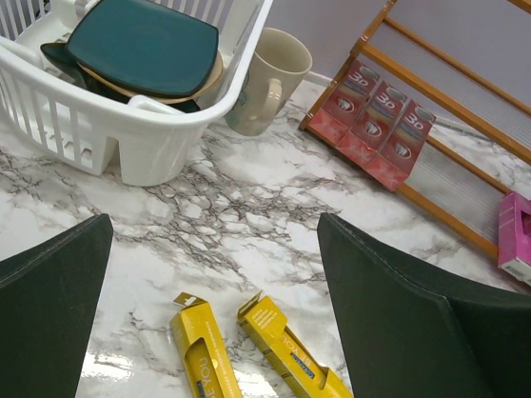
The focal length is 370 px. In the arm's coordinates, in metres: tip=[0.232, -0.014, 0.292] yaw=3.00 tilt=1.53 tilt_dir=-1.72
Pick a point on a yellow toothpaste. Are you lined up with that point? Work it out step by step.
Yellow toothpaste: at (261, 318)
Going straight down, the gripper lands at: (136, 360)
Gap right in the image ≈ 0.119 m
Gap up in the image ≈ 0.041 m
Image right, in the arm's axes = (cos(yaw), sin(yaw)) = (cos(3.00), sin(3.00)) = (-0.990, 0.141)
Image up, in the arm's axes = (-sin(yaw), cos(yaw)) = (-0.141, -0.990)
Move = gap right * image right + gap up * image up = 0.119 * (-0.990, 0.141) + 0.041 * (-0.141, -0.990) = (-0.124, -0.024) m
New position = tip + move = (0.232, -0.014) + (-0.124, -0.024) = (0.108, -0.038) m
Length of the move = sqrt((-0.124)^2 + (-0.024)^2) = 0.126 m
Lined up (within 0.02 m)? 0.126 >= 0.02, so no
